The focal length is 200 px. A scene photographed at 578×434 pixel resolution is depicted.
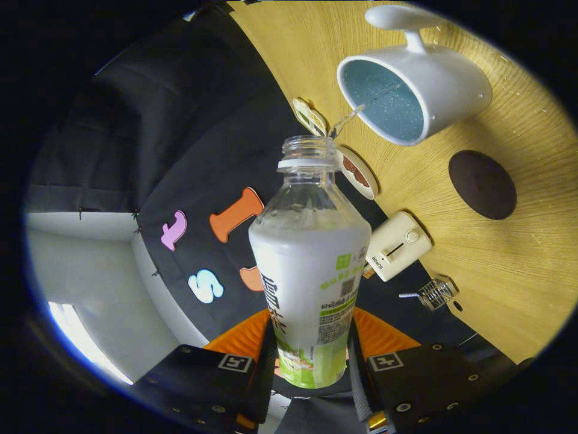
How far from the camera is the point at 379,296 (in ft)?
2.230

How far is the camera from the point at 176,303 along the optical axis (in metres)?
1.178

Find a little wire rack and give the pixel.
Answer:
(435, 293)

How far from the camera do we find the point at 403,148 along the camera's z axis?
0.860 ft

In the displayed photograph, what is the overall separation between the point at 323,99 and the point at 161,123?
1.158 meters

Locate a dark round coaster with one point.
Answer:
(481, 184)

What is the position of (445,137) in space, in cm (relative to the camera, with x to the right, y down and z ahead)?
(17.4, -10.9, 15.5)

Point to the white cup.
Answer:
[412, 90]

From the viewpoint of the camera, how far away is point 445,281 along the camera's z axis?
370mm

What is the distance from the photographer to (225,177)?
96.0 centimetres

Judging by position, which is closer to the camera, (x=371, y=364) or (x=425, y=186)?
(x=371, y=364)

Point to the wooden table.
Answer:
(512, 253)

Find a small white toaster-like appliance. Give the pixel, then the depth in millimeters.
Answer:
(397, 246), 368 millimeters

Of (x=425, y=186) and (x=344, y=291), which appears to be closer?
(x=344, y=291)

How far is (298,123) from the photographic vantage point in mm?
838

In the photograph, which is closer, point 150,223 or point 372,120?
point 372,120

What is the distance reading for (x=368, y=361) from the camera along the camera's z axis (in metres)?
0.060

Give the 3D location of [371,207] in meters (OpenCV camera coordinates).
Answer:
(0.310, -0.045, 0.696)

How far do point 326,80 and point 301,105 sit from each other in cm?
22.0

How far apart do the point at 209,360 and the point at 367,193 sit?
1.997 ft

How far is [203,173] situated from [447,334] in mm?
1589

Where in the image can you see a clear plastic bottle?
(310,265)

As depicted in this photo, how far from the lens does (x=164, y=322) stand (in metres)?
1.290
